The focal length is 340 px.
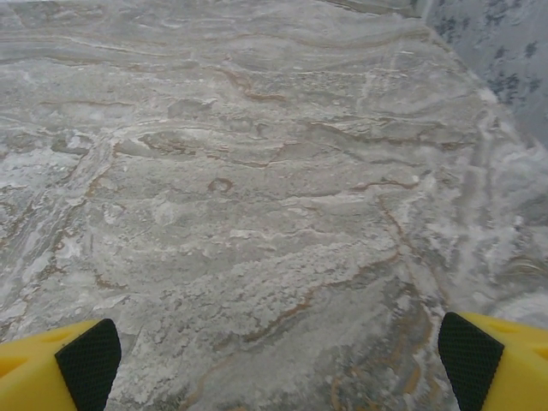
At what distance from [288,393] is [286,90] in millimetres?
211

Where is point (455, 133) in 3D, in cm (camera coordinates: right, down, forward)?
(13.3, -5.4, 24.5)

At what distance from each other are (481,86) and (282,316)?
261mm

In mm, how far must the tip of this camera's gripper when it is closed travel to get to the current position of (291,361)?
65

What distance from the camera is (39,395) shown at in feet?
0.213

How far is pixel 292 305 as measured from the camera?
16.3 centimetres

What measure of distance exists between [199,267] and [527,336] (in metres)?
0.137

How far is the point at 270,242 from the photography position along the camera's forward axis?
0.600 ft

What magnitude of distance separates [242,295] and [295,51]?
0.229 meters

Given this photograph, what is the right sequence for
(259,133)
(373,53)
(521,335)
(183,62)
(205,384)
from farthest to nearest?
1. (373,53)
2. (183,62)
3. (259,133)
4. (205,384)
5. (521,335)

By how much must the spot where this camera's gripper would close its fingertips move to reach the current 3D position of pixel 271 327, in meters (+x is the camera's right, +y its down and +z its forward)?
(-0.003, 0.022, 0.063)

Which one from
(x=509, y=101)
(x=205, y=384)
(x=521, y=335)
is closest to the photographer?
(x=521, y=335)

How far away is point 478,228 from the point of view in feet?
0.644

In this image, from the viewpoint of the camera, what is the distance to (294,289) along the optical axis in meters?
0.168

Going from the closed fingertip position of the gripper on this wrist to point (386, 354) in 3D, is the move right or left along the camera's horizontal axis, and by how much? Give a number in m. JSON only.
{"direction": "right", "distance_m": 0.050}

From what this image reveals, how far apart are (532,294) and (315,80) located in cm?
20.8

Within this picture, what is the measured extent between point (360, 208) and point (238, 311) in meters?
0.093

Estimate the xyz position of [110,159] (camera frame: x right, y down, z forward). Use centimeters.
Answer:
(-10.5, -2.9, 21.2)

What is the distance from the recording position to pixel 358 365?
0.149m

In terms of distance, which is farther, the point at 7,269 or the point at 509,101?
the point at 509,101

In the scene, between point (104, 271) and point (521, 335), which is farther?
point (104, 271)

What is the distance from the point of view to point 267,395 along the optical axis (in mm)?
140

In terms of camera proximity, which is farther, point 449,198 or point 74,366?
point 449,198

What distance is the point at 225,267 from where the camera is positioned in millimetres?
173

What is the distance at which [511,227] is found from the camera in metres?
0.198

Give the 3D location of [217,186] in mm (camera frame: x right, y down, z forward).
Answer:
(-35, -12, 204)

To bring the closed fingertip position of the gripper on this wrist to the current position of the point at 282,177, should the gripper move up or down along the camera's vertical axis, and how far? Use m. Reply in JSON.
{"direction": "up", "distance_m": 0.053}
